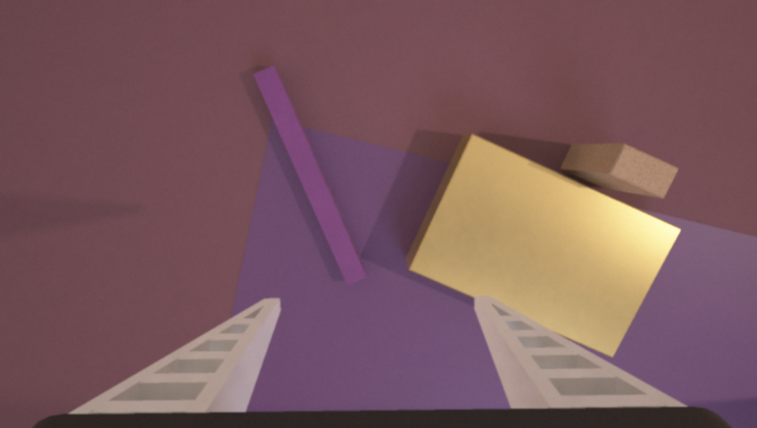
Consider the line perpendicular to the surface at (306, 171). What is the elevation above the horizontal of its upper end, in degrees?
90 deg

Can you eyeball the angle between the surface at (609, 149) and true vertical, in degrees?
0 deg

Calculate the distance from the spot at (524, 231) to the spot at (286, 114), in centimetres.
15.3cm

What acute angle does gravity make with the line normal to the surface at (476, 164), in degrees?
0 deg

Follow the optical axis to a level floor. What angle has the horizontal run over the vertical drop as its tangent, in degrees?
8 deg

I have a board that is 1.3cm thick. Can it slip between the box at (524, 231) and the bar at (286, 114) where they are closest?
Yep

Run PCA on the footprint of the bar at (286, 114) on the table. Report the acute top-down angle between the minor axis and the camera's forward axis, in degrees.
67 deg

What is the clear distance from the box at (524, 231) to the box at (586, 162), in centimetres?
0.6cm

